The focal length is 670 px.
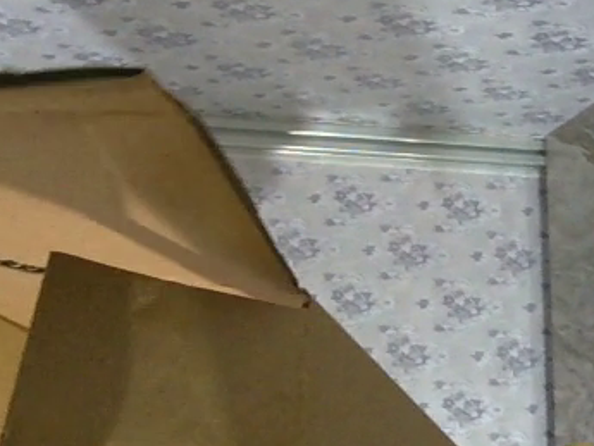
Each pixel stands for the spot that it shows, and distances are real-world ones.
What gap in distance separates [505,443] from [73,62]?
1.995 feet

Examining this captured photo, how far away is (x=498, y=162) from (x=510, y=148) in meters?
0.022

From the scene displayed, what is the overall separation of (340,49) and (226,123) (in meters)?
0.217

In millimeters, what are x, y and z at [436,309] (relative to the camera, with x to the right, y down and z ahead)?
(162, 99, 770)

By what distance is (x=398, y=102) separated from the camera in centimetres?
69.5

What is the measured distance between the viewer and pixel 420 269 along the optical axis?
0.778 meters

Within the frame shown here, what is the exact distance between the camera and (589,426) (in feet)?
2.116

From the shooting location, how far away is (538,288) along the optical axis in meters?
0.785

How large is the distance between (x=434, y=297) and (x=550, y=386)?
0.168 metres

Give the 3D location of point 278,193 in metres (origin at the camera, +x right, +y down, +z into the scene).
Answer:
(-0.021, -0.034, 0.780)

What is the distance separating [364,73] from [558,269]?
0.313 meters

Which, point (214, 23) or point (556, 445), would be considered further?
point (556, 445)

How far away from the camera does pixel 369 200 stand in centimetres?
78.8

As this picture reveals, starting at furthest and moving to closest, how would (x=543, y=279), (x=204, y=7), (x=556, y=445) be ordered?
(x=543, y=279)
(x=556, y=445)
(x=204, y=7)

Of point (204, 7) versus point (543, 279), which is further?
point (543, 279)

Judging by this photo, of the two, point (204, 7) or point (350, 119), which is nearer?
point (204, 7)

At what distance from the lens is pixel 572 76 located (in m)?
0.610

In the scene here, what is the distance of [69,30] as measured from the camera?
0.576 meters

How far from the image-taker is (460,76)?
24.58 inches

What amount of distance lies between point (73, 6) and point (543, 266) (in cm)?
57.8

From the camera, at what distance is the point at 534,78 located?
24.37 inches

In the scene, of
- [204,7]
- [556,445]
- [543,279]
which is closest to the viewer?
[204,7]

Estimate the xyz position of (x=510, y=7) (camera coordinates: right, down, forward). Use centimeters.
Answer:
(16.1, -16.2, 49.9)
